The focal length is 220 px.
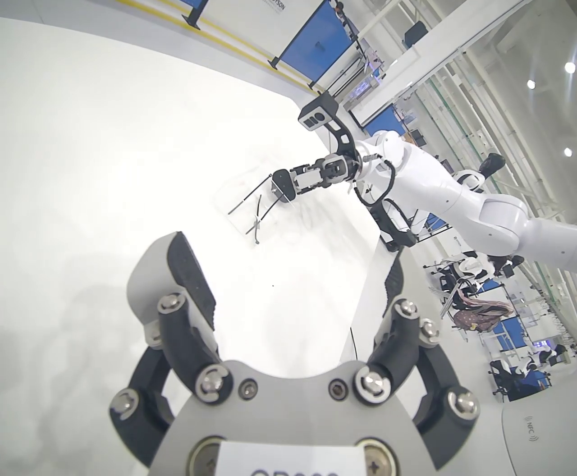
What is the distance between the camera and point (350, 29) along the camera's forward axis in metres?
2.954

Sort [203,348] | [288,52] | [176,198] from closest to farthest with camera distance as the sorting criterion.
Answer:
1. [203,348]
2. [176,198]
3. [288,52]

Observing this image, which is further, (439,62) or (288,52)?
(439,62)

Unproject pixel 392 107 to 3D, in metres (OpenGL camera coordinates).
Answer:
(2.018, 2.671, -4.291)

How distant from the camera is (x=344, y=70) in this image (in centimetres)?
368.0

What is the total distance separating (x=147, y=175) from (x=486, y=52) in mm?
6342

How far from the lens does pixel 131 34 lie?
1.247 m

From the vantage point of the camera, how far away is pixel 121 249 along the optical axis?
18.1cm

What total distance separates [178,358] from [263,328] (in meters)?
0.197

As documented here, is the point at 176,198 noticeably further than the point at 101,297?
Yes

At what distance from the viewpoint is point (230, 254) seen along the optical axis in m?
0.267

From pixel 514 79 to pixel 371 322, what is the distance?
542.8cm

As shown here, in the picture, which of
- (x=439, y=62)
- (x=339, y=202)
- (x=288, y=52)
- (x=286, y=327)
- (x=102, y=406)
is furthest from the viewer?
(x=439, y=62)

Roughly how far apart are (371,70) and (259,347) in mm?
5093

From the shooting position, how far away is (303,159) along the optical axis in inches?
22.90

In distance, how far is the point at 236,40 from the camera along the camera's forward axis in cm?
228.0

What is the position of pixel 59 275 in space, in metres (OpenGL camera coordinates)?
(-0.166, -0.026, -0.143)

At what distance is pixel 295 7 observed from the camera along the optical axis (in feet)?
7.297

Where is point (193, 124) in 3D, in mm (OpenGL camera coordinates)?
(-158, 179, -333)

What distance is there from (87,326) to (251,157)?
34.7cm

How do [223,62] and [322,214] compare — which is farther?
[223,62]

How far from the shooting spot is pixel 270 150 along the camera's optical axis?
0.474 metres

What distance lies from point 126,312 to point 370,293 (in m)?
1.972
